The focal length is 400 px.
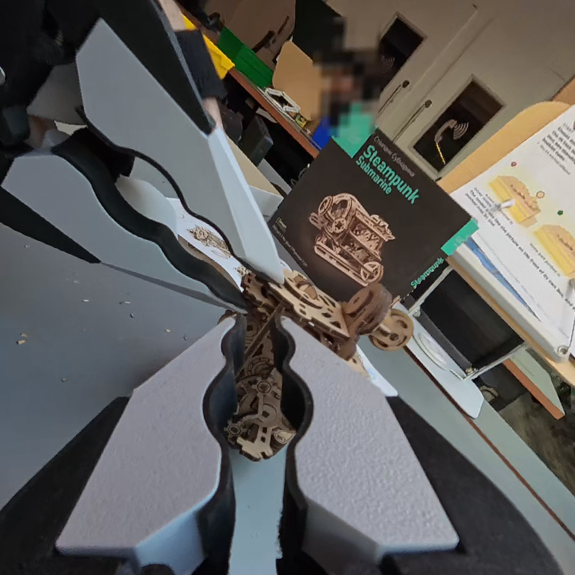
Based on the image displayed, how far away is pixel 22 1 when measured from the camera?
0.388 ft

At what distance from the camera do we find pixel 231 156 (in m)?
0.150

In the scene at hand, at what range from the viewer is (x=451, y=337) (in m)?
1.474

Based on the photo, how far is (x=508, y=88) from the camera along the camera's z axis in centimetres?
440.5

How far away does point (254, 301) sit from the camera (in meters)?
0.173

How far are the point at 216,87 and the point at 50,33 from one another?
0.179ft

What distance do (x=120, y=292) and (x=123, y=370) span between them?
2.52 inches

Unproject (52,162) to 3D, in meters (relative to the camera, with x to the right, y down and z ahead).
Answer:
(-0.080, -0.040, 0.140)

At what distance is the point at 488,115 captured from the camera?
14.697ft

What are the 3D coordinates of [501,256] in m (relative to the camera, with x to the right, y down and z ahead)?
(0.271, -0.031, 0.544)

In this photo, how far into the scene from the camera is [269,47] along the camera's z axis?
4719 mm

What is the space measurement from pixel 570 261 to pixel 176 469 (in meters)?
0.590

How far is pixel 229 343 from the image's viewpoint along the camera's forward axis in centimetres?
11.6

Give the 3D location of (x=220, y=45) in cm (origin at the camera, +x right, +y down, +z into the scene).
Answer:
(-36.4, -122.4, 232.6)

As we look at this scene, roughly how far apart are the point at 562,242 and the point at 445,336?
3.309ft

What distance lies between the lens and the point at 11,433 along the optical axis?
0.465ft
